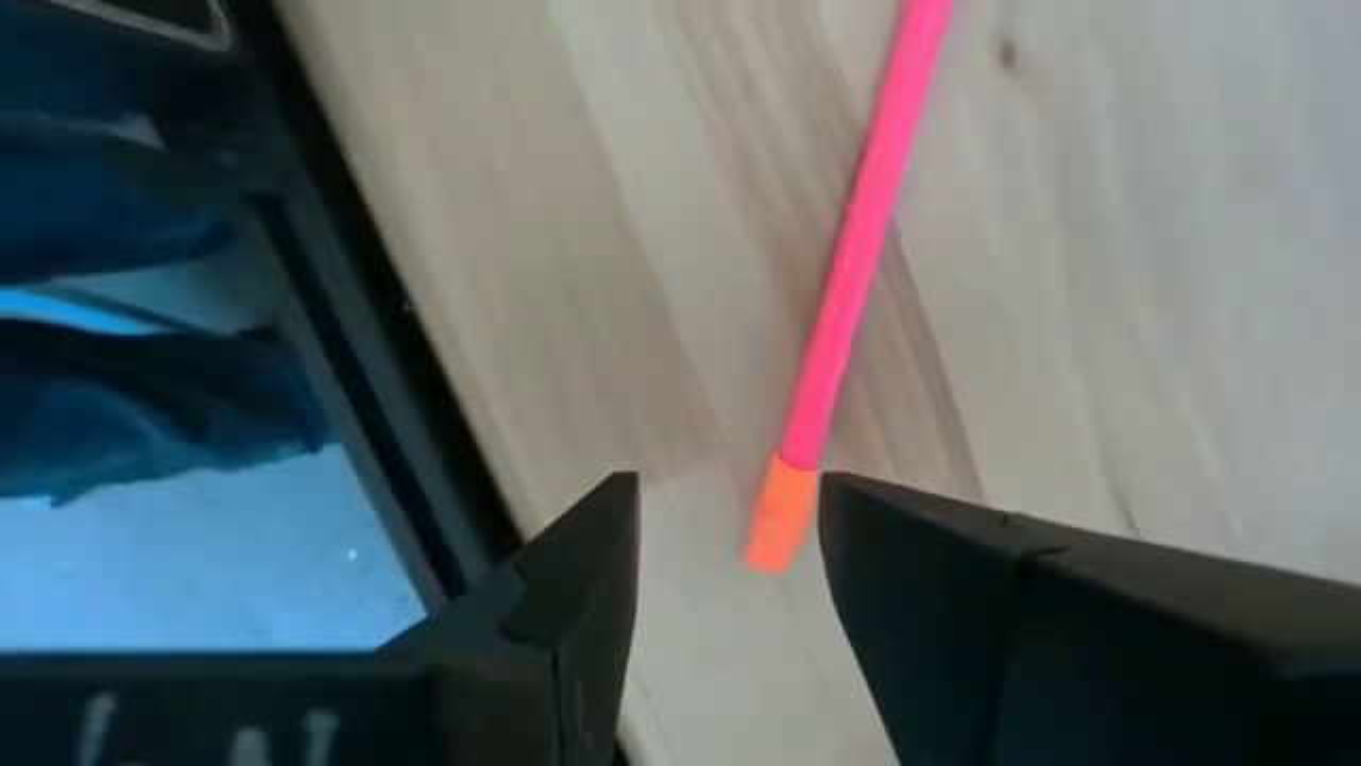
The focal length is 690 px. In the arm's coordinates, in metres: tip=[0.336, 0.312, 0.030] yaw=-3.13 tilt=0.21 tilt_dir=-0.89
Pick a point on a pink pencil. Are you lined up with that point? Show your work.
Pink pencil: at (792, 479)
Where the gripper would land: (755, 434)
Error right in the picture ≈ 0.008 m
Error up in the picture ≈ -0.009 m
Picture right, in the arm's axes = (cos(yaw), sin(yaw)) = (cos(-3.13), sin(-3.13)) = (-1.000, -0.012)
Picture up, in the arm's axes = (-sin(yaw), cos(yaw)) = (0.012, -1.000)
Move = error right × picture right + error up × picture up = 0.008 × (-1.000, -0.012) + (-0.009) × (0.012, -1.000) = (-0.008, 0.009) m
New position = tip + move = (0.336, 0.312) + (-0.008, 0.009) = (0.328, 0.321) m
Distance to move = √((-0.008)² + 0.009²) = 0.012 m
Lined up (within 0.02 m)? 0.012 < 0.02, so yes
